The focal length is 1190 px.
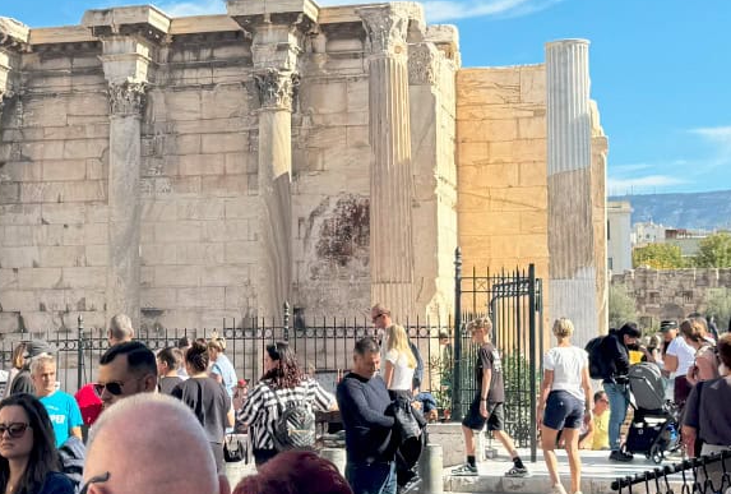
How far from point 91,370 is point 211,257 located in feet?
8.72

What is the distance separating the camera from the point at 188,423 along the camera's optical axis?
6.61 feet

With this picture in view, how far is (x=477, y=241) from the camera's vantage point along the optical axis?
67.1 feet

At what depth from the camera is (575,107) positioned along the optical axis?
58.8ft

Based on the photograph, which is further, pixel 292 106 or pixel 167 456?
pixel 292 106

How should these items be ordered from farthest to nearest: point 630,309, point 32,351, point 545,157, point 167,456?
point 630,309 → point 545,157 → point 32,351 → point 167,456

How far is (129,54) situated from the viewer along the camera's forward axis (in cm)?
1956

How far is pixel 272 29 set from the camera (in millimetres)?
19063

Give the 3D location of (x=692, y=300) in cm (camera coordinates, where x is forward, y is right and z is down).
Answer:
(5858, 1614, 265)

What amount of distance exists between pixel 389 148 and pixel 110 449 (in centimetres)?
1637

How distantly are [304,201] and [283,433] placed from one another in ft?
41.1

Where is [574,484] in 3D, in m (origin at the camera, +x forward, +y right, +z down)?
(10.30, 1.82, 2.06)

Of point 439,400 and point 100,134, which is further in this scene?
point 100,134

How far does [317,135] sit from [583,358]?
10034 mm

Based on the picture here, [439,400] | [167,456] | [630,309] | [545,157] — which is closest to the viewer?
[167,456]

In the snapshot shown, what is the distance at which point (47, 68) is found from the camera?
20637mm

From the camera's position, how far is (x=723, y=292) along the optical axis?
5679cm

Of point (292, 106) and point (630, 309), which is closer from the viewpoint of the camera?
point (292, 106)

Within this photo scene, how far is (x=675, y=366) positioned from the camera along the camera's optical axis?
38.4ft

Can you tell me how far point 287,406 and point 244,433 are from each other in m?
7.04

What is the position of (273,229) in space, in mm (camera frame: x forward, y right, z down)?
(18851, -1458, -284)

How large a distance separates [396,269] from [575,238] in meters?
2.77

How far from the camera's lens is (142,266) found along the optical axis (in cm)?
1993
